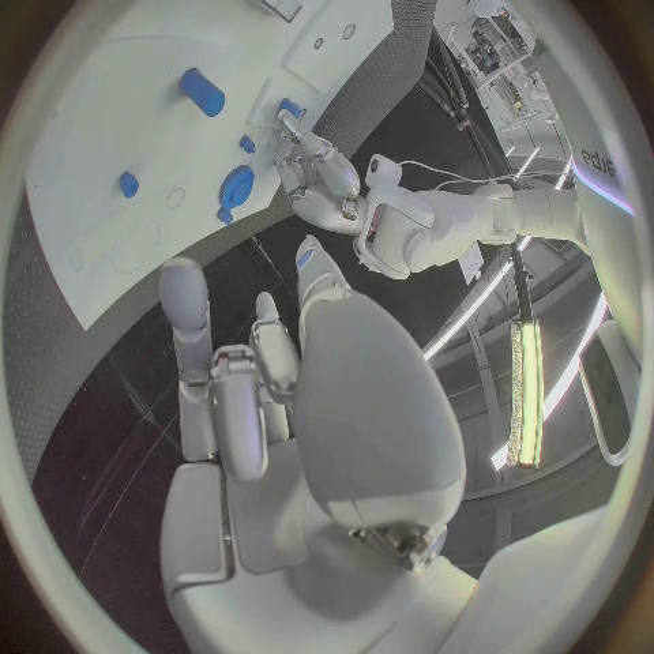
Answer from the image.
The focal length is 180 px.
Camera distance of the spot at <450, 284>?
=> The camera is 1035 millimeters from the spot at <450, 284>.
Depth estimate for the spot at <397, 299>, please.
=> Maybe 1117 millimeters.
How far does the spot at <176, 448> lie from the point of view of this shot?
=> Approximately 530 millimeters.
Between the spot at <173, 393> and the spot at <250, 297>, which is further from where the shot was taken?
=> The spot at <250, 297> is further.
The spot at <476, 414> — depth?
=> The spot at <476, 414> sits about 2099 millimeters away.
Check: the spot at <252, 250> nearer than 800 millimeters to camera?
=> no
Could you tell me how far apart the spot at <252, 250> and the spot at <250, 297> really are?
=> Somewhere around 284 millimeters.
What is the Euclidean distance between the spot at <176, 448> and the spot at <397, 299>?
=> I'd say 1319 millimeters.
